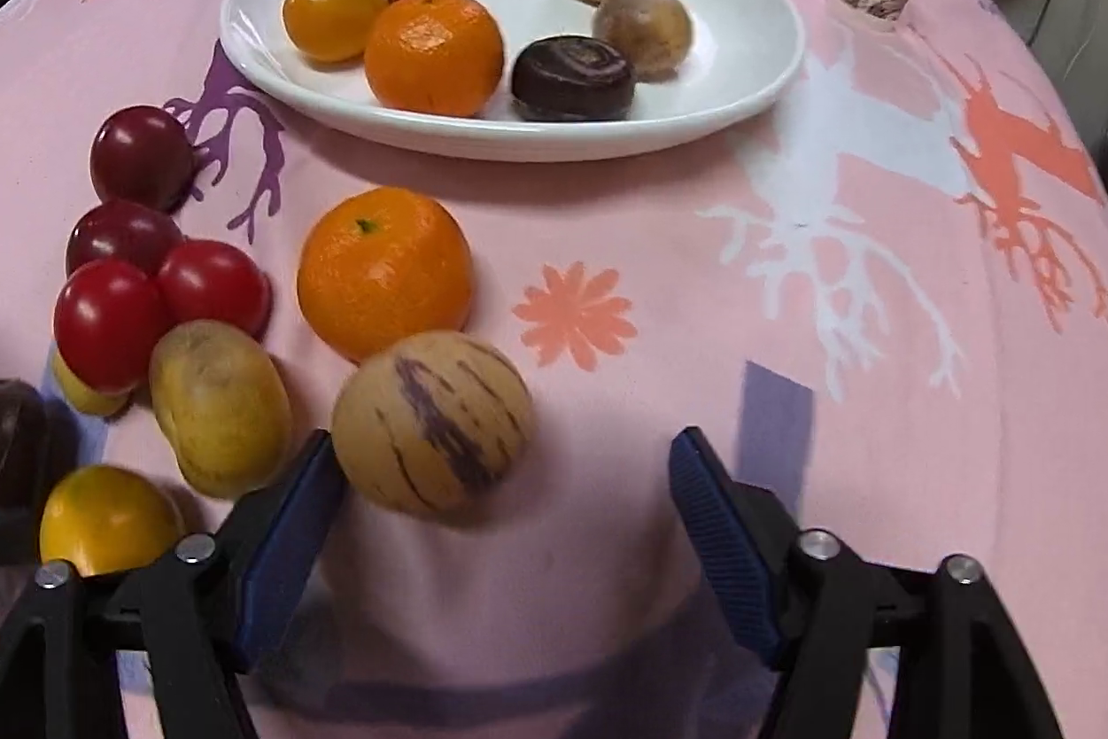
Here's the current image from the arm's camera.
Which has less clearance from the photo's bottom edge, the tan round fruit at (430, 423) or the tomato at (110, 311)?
the tan round fruit
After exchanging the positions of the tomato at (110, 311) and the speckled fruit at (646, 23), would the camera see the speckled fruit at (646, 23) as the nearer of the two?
yes
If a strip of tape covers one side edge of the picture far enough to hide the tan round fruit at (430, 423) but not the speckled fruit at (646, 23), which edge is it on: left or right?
left
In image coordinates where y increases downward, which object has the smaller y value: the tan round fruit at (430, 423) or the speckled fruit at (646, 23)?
the speckled fruit
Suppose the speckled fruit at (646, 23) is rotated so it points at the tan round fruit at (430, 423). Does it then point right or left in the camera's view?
left
